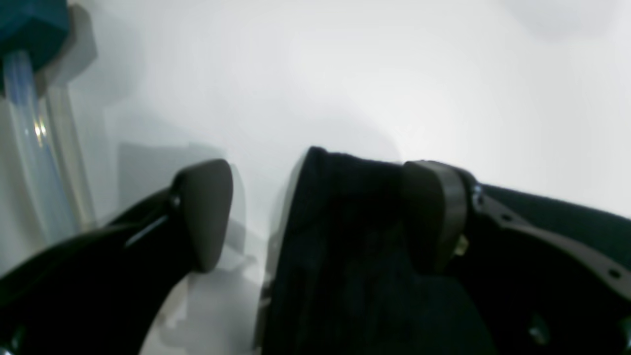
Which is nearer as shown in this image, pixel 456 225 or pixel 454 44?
pixel 456 225

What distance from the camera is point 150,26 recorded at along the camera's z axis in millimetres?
118

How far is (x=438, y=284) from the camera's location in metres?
0.123

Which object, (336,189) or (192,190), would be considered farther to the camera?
(336,189)

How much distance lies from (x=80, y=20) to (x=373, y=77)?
13.5 cm

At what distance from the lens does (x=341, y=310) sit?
0.126 meters

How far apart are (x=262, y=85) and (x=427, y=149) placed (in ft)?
0.260

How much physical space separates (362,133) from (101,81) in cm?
12.0

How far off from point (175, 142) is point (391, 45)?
106 mm

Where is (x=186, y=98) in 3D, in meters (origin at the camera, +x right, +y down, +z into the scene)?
(-0.060, -0.037, 0.120)

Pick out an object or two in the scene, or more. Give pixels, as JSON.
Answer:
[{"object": "clear tube", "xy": [27, 102]}]

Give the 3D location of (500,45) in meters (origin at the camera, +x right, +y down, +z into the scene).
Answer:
(0.079, -0.059, 0.116)

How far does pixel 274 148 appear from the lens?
121 millimetres

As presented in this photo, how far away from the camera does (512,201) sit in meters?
0.119

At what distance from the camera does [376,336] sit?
126mm

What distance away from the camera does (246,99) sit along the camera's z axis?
12.0 centimetres

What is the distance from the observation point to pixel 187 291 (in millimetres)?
127
